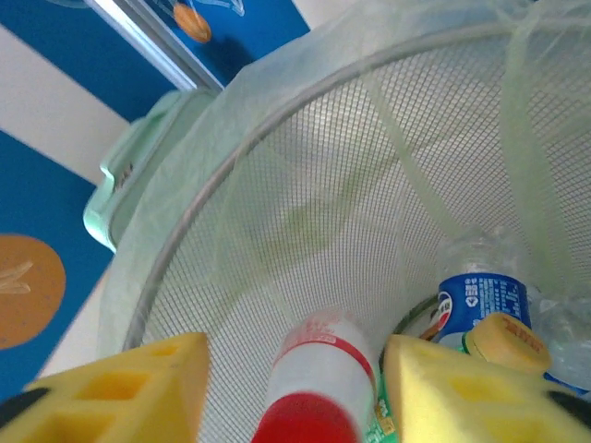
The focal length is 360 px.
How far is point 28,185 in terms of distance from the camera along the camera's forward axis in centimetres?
48.6

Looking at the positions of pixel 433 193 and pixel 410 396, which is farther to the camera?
pixel 433 193

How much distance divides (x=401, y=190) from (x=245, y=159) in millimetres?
111

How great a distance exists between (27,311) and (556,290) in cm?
62.1

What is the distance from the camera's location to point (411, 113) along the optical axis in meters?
0.204

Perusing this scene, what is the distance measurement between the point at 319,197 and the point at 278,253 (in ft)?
0.161

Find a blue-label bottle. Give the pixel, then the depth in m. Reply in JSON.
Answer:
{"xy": [481, 301], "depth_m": 0.229}

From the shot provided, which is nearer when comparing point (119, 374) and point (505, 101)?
point (119, 374)

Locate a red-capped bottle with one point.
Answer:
(319,364)

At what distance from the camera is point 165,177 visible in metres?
0.214

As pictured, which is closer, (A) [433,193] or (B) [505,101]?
(B) [505,101]

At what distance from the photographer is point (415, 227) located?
0.883ft

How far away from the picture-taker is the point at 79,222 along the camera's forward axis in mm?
538

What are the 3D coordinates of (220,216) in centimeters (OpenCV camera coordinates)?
(-4.6, -0.3, 22.7)

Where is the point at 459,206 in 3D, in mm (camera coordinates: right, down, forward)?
(113, -10, 246)

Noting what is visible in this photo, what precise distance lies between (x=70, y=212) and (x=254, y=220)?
417 mm

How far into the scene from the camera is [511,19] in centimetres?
14.2

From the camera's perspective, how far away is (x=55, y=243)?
520 mm

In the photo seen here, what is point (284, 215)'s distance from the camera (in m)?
0.252
